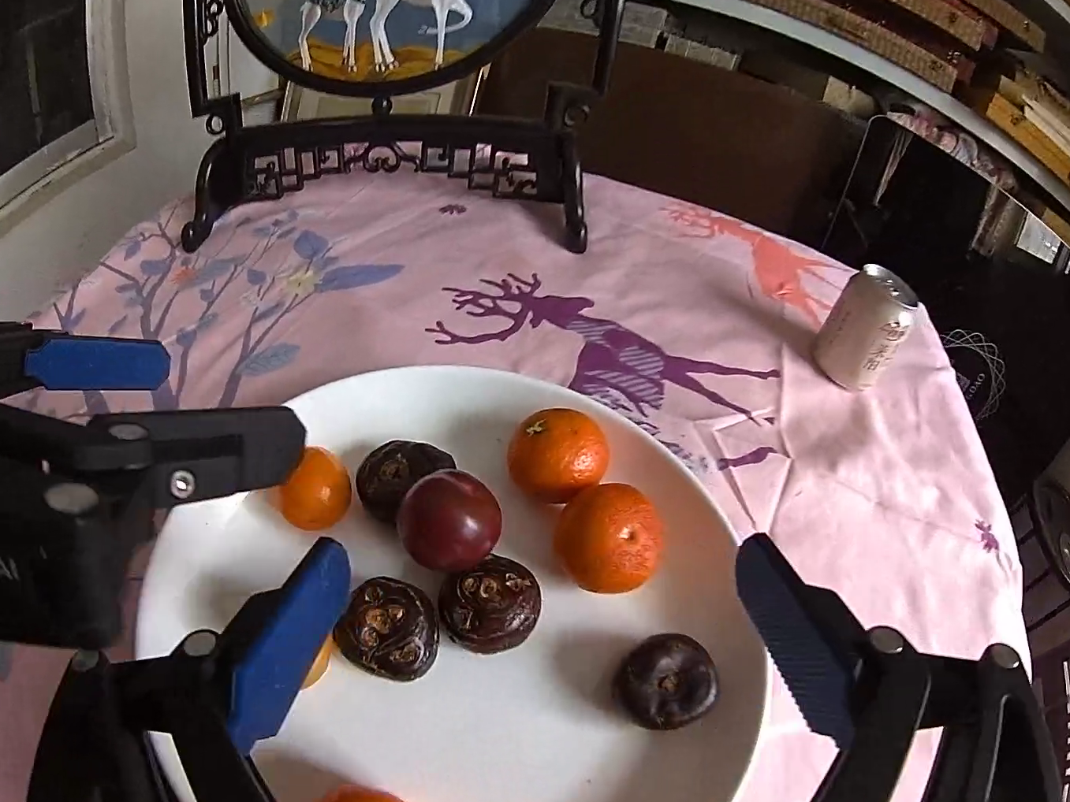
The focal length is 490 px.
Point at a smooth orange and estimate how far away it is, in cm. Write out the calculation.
Pixel: (607, 536)
Edges: (553, 538), (663, 538)
Size in the image = 663 - 553 = 110 px
True size ≈ 4.4 cm
Depth = focal length × true size / size in the image = 490 × 4.4 / 110 = 19.6 cm
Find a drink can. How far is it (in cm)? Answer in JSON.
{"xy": [870, 318], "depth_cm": 29.2}
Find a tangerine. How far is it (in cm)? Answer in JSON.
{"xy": [314, 500], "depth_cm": 18.0}
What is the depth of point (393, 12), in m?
0.294
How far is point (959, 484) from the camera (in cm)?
26.6
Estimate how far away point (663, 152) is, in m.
0.928
